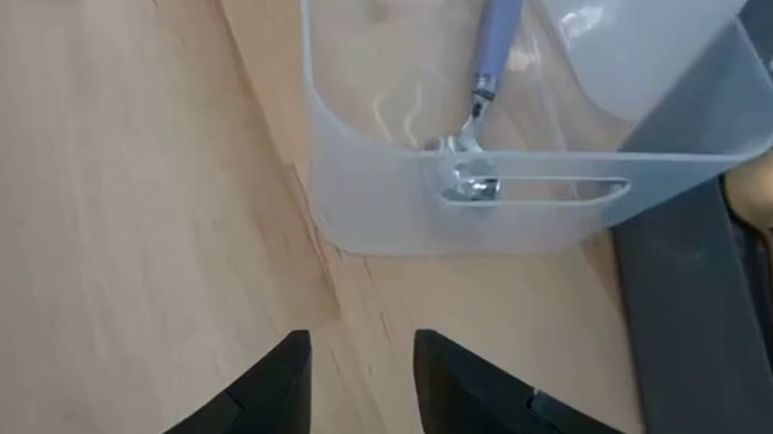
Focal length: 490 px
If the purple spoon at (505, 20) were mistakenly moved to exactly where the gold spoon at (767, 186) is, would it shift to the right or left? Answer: right
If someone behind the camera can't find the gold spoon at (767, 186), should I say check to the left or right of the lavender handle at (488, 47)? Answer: right
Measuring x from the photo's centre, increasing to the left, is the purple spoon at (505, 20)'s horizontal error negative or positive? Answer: negative
